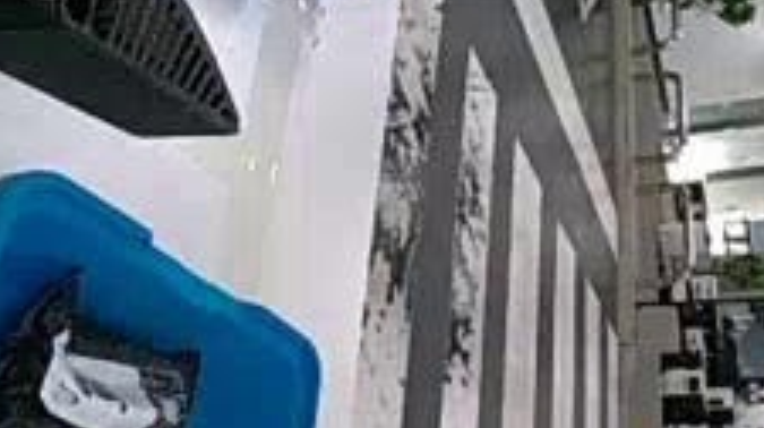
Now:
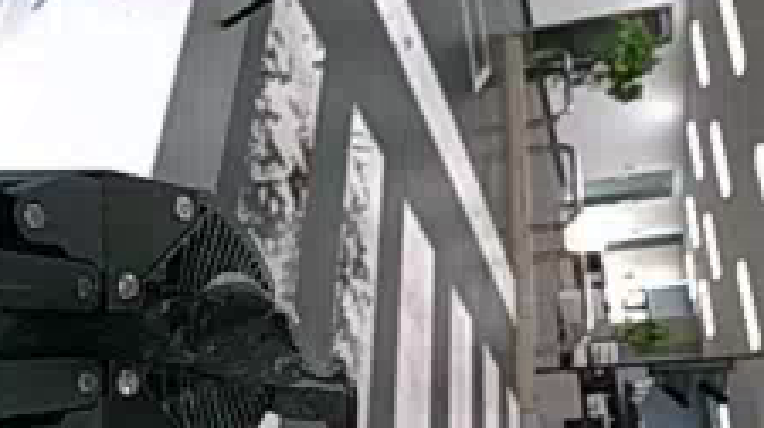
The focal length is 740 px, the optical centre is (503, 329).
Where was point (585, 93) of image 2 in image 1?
[694, 16]
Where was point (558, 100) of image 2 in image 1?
[665, 24]
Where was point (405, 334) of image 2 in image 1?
[515, 269]
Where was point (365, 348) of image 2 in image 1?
[479, 283]
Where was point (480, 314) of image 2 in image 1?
[583, 248]
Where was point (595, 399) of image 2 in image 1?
[693, 333]
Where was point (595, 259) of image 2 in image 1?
[697, 190]
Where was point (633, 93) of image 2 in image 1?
[745, 15]
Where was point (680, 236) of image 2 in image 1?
out of view
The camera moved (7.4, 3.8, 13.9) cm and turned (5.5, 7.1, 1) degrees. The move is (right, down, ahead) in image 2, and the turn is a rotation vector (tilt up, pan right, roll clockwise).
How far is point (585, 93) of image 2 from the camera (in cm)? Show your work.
Same point in image 1: (694, 16)
Lens distortion: small
Without the rotation = (694, 16) rotated by (-5.5, -7.1, -1) degrees = (589, 101)
Parallax in y = 101 − 93 = 8 px, too small to triangulate
Estimated depth ≈ 974.5 cm
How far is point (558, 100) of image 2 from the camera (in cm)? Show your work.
Same point in image 1: (665, 24)
Lens distortion: small
Without the rotation = (665, 24) rotated by (-5.5, -7.1, -1) degrees = (563, 107)
Parallax in y = 107 − 100 = 7 px, too small to triangulate
Estimated depth ≈ 935.5 cm
